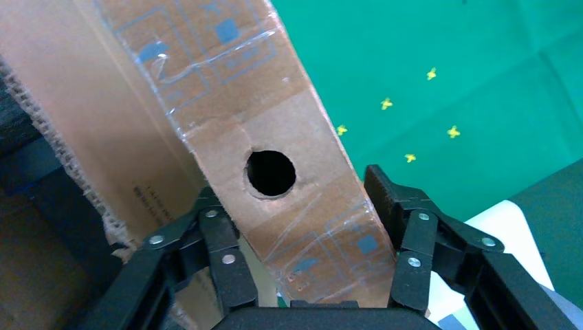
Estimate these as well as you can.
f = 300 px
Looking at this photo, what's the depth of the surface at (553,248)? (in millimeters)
463 millimeters
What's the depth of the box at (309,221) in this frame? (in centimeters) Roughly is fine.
11 centimeters
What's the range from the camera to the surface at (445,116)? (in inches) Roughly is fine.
14 inches
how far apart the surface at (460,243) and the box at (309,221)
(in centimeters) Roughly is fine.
5 centimeters
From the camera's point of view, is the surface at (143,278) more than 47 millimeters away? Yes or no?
yes
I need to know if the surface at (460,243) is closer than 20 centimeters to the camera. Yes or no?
yes
